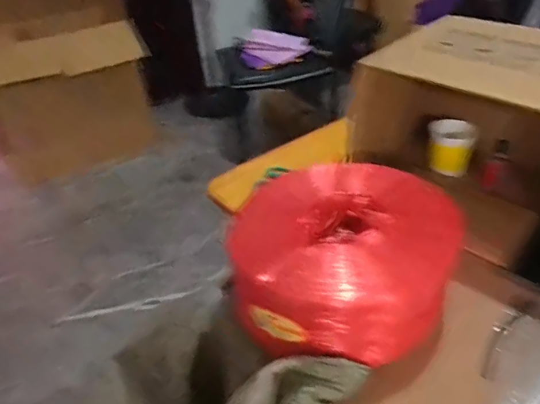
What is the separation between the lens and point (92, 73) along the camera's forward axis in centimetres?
164.5

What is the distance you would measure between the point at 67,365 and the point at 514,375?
1487 millimetres

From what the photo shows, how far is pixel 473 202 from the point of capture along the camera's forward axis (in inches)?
31.21

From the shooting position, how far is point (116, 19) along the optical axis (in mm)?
1634

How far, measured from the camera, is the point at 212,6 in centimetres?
266.3

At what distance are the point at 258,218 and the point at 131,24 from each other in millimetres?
1391

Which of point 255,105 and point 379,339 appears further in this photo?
point 255,105

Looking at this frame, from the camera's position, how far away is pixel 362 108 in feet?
2.353

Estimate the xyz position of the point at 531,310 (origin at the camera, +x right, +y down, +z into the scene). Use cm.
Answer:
(33.6, 13.9, 56.5)

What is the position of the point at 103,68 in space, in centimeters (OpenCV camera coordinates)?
(-63.9, -51.5, 168.7)

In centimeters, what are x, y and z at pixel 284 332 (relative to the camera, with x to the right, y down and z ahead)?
(1.6, 14.7, 49.4)

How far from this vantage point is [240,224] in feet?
2.067

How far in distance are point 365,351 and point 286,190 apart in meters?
0.253

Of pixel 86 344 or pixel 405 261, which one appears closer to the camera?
pixel 405 261

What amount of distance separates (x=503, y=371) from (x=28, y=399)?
4.598 ft

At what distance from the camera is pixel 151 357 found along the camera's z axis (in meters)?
0.796

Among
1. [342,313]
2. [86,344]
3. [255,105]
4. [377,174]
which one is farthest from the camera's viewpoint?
[255,105]

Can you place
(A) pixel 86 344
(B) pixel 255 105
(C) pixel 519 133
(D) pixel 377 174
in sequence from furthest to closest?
(B) pixel 255 105
(A) pixel 86 344
(C) pixel 519 133
(D) pixel 377 174

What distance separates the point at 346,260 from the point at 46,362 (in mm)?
1459

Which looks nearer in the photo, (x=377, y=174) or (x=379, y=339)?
(x=379, y=339)

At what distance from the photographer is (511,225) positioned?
764 mm

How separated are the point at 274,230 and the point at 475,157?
409mm

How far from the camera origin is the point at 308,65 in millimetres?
2403
